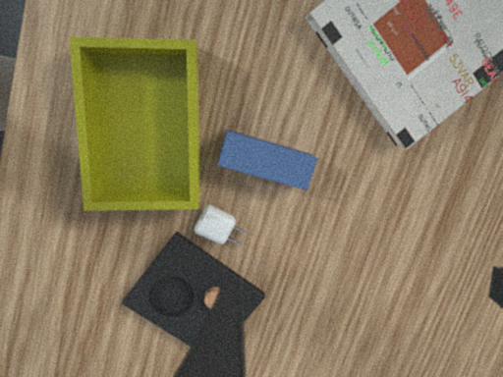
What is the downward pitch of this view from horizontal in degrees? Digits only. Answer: 76
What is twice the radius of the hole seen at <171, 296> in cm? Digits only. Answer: 4.5
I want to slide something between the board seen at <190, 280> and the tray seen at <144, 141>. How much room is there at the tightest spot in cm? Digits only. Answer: 3.3
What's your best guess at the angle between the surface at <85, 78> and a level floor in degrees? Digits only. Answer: 89
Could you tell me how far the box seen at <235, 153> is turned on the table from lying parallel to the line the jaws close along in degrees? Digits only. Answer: 18
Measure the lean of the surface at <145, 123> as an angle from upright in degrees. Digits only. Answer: 90
